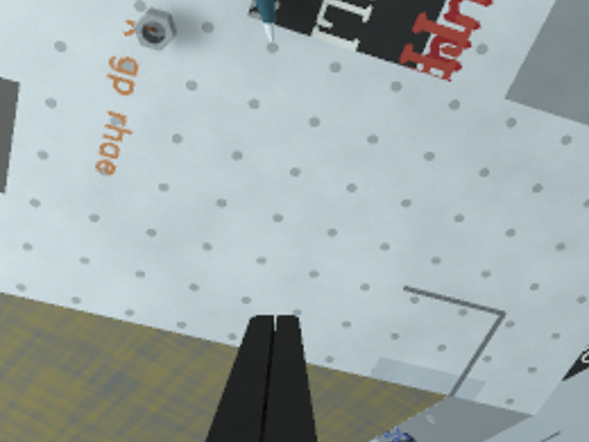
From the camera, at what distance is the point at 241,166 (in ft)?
0.944

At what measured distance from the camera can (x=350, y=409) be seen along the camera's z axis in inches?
14.87

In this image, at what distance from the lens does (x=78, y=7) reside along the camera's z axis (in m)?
0.249

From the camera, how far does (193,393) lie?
37.2 cm

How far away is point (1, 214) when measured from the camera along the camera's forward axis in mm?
306

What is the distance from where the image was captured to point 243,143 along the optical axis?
11.07 inches

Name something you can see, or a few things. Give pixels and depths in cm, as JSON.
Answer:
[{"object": "nut", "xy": [148, 37], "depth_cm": 25.1}]

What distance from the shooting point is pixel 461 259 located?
1.033 ft
